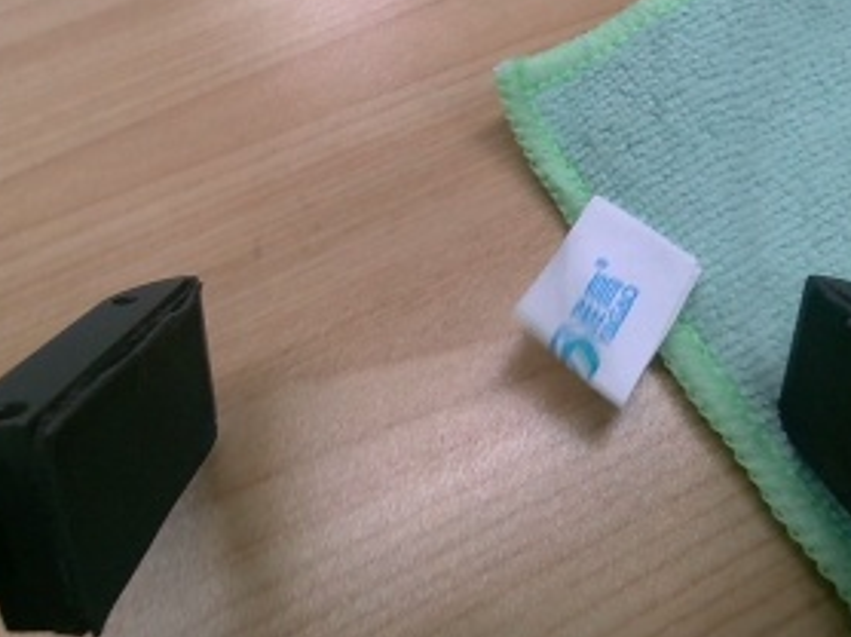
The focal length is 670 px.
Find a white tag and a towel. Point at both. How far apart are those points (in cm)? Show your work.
White tag: pixel (607, 295), depth ≈ 9.8 cm
Towel: pixel (831, 108), depth ≈ 12.3 cm
Offset across the image ≈ 6.0 cm
Depth offset = 12.3 - 9.8 = 2.5 cm
Total distance = √(offset across the image² + depth offset²) = √(6.0² + 2.5²) = 6.5 cm
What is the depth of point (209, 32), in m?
0.14
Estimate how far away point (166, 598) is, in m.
0.09
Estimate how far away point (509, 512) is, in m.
0.10
